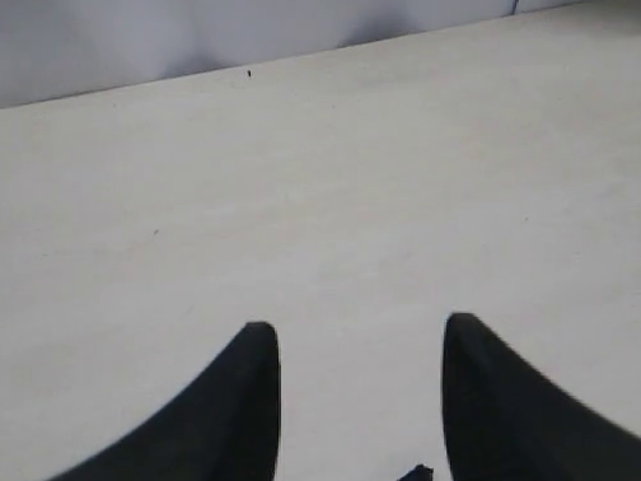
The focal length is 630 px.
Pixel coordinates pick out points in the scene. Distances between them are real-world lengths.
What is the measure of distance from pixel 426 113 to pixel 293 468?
1.048 feet

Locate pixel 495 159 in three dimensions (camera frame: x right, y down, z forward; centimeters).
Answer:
(14.3, -6.6, 50.6)

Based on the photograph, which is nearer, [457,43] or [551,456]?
[551,456]

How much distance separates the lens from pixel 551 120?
1.756 ft

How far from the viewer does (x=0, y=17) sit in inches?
18.17

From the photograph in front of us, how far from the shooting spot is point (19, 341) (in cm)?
41.0

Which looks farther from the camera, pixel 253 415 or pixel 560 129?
pixel 560 129

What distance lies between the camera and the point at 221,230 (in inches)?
18.26

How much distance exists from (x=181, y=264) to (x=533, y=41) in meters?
0.407

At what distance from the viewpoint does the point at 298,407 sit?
0.380 metres

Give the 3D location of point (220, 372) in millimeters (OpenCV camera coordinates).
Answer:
(-15, 20, 96)

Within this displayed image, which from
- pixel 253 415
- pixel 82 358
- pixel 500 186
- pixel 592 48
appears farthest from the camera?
pixel 592 48

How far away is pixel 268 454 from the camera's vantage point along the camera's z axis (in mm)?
108

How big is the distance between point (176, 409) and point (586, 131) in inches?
20.35

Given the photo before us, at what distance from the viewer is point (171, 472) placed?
2.70 inches

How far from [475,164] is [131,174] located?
0.275m

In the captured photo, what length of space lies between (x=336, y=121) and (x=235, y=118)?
8.7 cm

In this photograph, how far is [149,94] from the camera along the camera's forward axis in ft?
1.831

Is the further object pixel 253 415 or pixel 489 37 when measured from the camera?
pixel 489 37

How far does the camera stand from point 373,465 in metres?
0.360

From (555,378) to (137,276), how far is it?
28.1 cm

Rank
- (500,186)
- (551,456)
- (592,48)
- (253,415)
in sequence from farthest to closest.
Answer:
1. (592,48)
2. (500,186)
3. (253,415)
4. (551,456)

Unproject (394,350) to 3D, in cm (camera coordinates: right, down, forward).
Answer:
(4.8, 7.0, 40.3)
